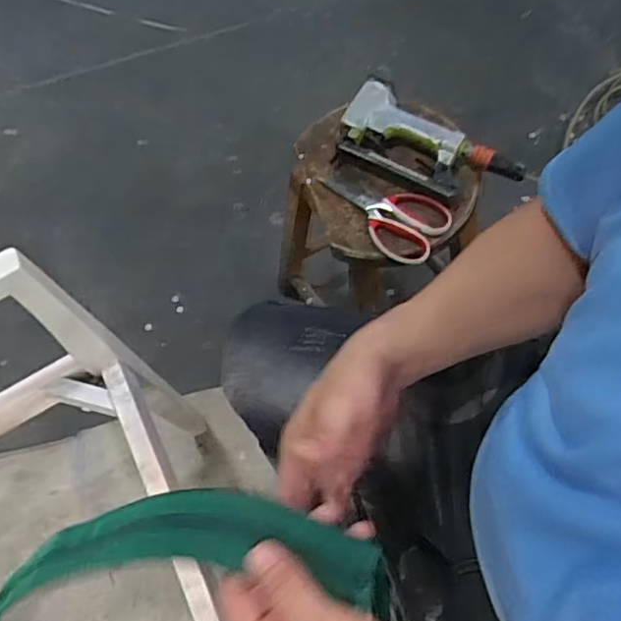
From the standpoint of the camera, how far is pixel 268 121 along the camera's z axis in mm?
1662

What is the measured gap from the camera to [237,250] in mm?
1289

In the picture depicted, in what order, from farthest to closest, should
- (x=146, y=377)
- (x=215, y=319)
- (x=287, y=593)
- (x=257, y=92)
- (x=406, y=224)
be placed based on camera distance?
(x=257, y=92)
(x=215, y=319)
(x=146, y=377)
(x=406, y=224)
(x=287, y=593)

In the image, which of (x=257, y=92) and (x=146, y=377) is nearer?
(x=146, y=377)

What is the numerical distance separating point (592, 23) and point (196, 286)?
1.143 m

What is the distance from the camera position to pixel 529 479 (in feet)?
1.328

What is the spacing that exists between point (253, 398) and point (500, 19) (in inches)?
48.23

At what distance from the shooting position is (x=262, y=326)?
66.9 cm

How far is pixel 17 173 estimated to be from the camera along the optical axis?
1507 millimetres

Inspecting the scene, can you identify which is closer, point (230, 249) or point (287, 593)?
point (287, 593)

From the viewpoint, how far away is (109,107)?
4.628 feet

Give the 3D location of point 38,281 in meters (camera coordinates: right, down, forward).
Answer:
(-0.286, -0.031, 0.631)

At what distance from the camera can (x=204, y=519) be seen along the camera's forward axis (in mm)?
363

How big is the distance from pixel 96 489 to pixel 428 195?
0.813 meters

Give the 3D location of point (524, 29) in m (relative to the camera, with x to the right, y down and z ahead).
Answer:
(0.514, -0.674, 1.427)

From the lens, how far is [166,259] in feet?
4.114

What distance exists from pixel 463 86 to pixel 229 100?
22.85 inches

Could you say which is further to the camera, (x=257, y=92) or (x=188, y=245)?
(x=257, y=92)

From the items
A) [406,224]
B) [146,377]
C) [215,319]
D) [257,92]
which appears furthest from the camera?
[257,92]

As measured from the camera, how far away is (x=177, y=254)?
49.61 inches

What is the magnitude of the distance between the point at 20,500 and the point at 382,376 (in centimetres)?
94.4

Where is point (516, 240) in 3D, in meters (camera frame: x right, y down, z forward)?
(0.167, -0.057, 0.482)

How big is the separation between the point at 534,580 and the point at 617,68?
1.242 meters
